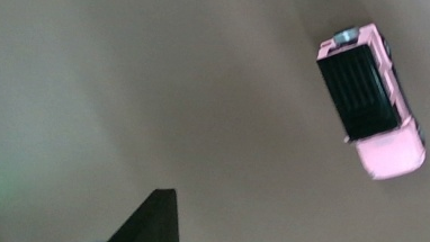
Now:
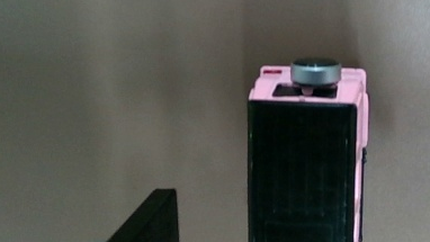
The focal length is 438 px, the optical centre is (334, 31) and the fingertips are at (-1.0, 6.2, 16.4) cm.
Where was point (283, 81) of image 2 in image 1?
[331, 46]
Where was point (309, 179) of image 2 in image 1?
[359, 87]
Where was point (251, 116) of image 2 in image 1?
[323, 65]
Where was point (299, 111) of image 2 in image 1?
[341, 56]
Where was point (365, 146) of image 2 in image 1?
[390, 62]
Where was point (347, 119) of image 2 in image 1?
[366, 51]
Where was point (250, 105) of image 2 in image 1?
[320, 60]
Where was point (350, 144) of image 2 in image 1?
[373, 62]
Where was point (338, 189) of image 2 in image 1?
[375, 86]
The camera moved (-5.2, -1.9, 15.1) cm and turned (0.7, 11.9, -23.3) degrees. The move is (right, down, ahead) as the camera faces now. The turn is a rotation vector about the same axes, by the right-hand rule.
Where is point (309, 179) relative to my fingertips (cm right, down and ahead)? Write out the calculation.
In image 1: (359, 87)
Lens distortion: small
Without the rotation = (359, 87) rotated by (-0.7, -11.9, 23.3) degrees = (244, 80)
Parallax in y = 80 − 179 = -99 px
Pixels from centre = 80 − 31 = 49 px
Depth = (focal length × move down − pixels from centre × move ahead) / parallax = (438 × (-1.9) − 49 × 15.1) / (-99) = (-832.2 − 739.9) / (-99) = -1572.1 / (-99) = 15.9 cm
Right of the camera = (x − centre x) × depth / focal length = (309 − 334) × 15.9 / 438 = -0.9 cm
Down from the camera = (y − centre y) × depth / focal length = (179 − 31) × 15.9 / 438 = 5.4 cm
Offset = (right, down, depth) − fingertips = (-0.9, 5.4, 15.9) − (-1.0, 6.2, 16.4) = (0.1, -0.8, -0.5) cm
Between the fingers? yes
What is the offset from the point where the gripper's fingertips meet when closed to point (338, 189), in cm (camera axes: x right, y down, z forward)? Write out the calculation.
In image 1: (375, 86)
Lens distortion: small
Without the rotation = (375, 86) rotated by (-0.7, -11.9, 23.3) degrees = (260, 85)
Parallax in y = 85 − 189 = -104 px
Pixels from centre = 85 − 31 = 54 px
Depth = (focal length × move down − pixels from centre × move ahead) / parallax = (438 × (-1.9) − 54 × 15.1) / (-104) = (-832.2 − 815.4) / (-104) = -1647.6 / (-104) = 15.8 cm
Right of the camera = (x − centre x) × depth / focal length = (338 − 334) × 15.8 / 438 = 0.1 cm
Down from the camera = (y − centre y) × depth / focal length = (189 − 31) × 15.8 / 438 = 5.7 cm
Offset = (right, down, depth) − fingertips = (0.1, 5.7, 15.8) − (-1.0, 6.2, 16.4) = (1.1, -0.5, -0.6) cm
Between the fingers? yes
